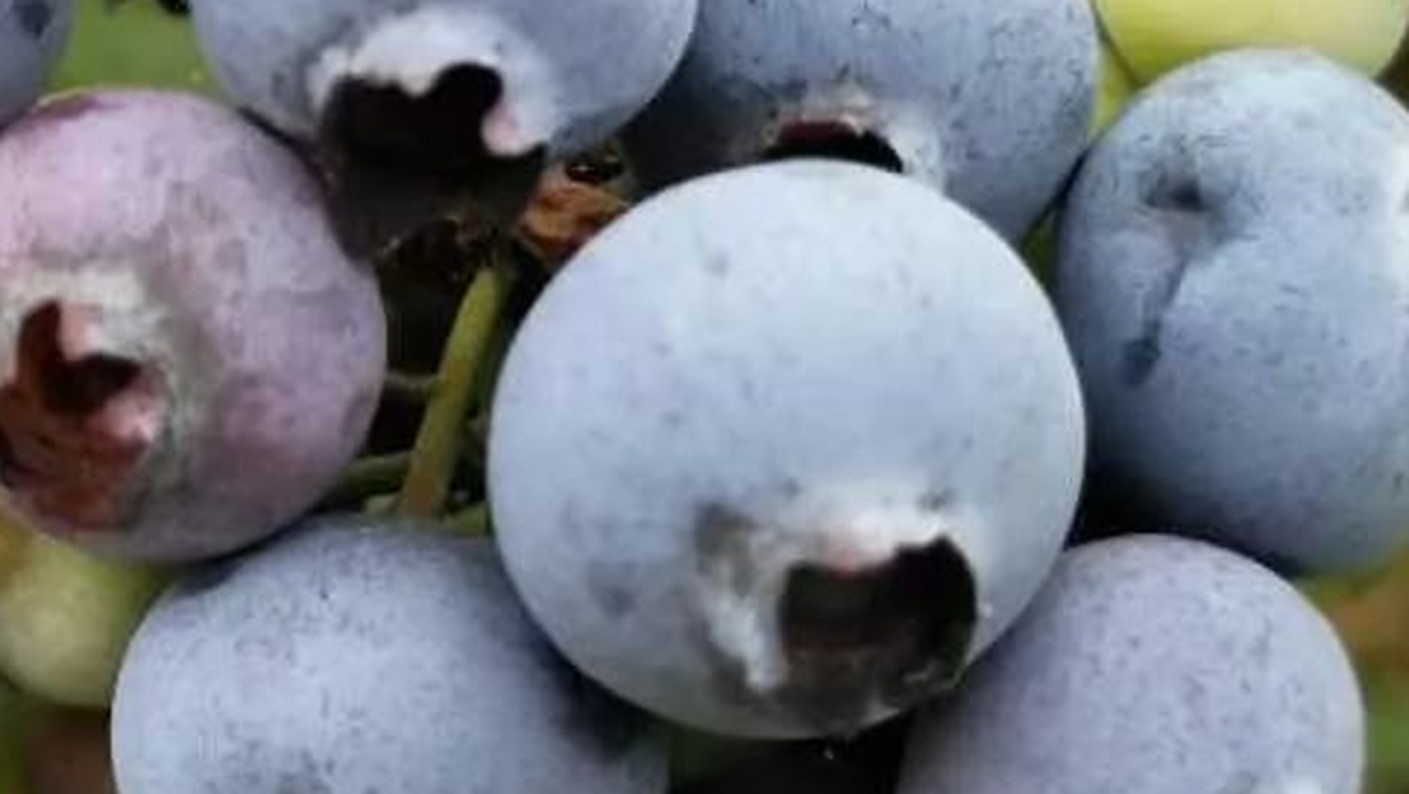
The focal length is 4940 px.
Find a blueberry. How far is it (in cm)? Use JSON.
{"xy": [783, 452], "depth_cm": 13.1}
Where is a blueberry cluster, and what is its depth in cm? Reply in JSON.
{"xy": [282, 291], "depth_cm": 13.8}
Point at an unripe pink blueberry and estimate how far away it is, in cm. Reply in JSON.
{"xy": [142, 329], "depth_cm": 13.6}
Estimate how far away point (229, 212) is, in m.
0.138
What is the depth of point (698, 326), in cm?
13.2
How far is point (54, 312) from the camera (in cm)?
13.7
